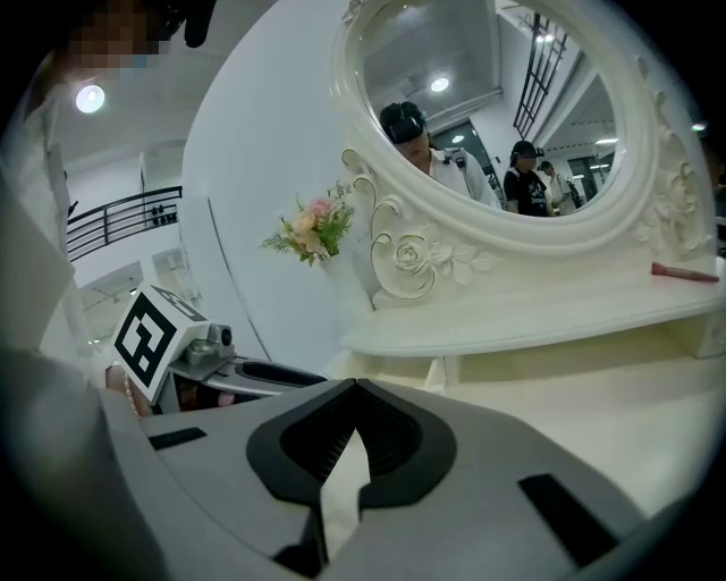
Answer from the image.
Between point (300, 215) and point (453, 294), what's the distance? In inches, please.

11.5 in

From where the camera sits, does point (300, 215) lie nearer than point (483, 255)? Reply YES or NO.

NO

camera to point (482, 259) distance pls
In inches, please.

8.9 in

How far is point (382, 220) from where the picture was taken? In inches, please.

11.5 in

